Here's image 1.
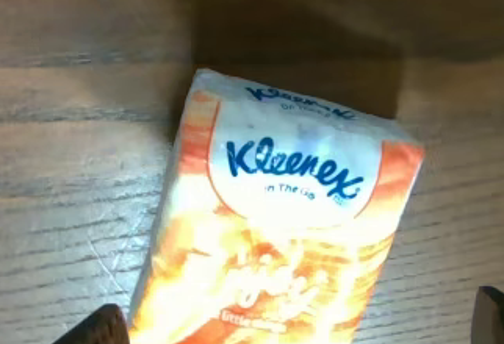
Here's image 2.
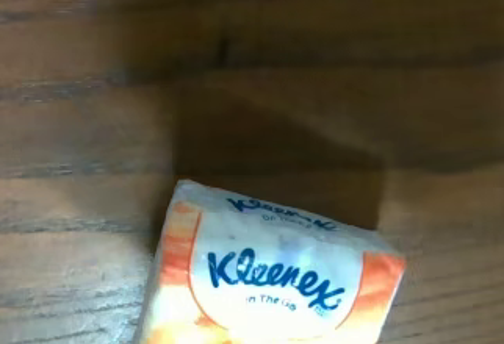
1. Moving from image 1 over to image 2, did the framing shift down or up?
Up
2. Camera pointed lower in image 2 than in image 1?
No
